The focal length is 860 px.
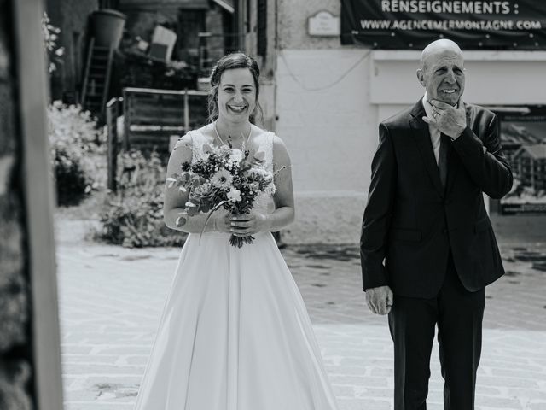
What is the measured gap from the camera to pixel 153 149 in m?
15.9

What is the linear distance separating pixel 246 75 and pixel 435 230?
4.08 ft

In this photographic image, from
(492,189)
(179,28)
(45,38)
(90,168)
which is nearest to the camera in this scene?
(492,189)

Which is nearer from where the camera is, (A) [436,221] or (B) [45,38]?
(A) [436,221]

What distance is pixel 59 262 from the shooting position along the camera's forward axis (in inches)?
478

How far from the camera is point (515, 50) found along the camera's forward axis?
45.8 feet

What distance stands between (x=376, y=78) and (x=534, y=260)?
3813mm

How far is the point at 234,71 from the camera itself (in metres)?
4.33

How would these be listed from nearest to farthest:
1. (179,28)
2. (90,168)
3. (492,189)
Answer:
(492,189)
(90,168)
(179,28)

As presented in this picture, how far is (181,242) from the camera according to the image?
1360 centimetres

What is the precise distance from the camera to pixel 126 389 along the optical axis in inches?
229

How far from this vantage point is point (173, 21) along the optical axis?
29.3 metres

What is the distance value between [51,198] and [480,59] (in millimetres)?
13318

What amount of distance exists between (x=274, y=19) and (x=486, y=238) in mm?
10476

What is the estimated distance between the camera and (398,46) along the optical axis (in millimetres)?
13781

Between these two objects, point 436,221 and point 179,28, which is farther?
point 179,28

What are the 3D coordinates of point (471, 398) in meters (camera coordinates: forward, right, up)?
(3.95, 0.92, -0.89)

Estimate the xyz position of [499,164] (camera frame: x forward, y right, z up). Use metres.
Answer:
(3.85, 1.02, 0.18)

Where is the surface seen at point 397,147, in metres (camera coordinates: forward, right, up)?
(3.96, 0.58, 0.27)

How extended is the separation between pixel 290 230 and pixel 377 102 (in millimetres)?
2500

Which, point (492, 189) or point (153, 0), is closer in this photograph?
point (492, 189)

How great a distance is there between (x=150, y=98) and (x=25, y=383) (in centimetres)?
1583

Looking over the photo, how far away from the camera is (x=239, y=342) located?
13.9 ft
